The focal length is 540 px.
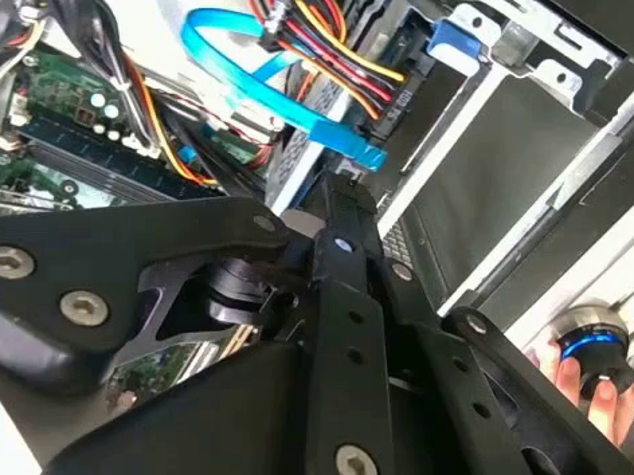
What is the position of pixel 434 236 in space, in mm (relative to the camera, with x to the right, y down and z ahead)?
(66, 0, 302)

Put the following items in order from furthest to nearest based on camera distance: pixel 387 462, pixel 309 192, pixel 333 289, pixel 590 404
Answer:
pixel 590 404
pixel 309 192
pixel 333 289
pixel 387 462

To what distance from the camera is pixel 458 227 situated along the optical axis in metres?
0.282

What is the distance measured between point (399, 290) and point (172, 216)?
51 mm

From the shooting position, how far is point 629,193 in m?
0.185

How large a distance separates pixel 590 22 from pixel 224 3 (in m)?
0.218

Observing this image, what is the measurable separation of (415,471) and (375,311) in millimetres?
29

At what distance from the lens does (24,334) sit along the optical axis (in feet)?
0.214

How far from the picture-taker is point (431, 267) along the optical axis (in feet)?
0.944

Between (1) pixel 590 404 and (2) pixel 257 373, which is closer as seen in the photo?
(2) pixel 257 373

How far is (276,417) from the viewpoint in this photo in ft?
0.242

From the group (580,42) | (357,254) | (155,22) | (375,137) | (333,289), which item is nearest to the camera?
(333,289)

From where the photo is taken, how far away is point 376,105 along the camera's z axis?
0.182 metres

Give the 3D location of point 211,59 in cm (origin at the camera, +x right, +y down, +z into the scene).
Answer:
(-3.6, -6.1, 18.1)

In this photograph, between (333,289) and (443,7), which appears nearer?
(333,289)

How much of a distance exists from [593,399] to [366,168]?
1.064 feet

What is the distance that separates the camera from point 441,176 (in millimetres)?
321

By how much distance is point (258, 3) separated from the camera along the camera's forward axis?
0.594 feet

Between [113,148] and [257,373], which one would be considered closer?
[257,373]

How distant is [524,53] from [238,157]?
163mm

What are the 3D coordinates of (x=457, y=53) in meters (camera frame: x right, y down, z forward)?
(0.044, -0.058, 0.167)

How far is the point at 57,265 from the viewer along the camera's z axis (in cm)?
7.6

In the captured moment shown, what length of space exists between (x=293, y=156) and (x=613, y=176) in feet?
0.398
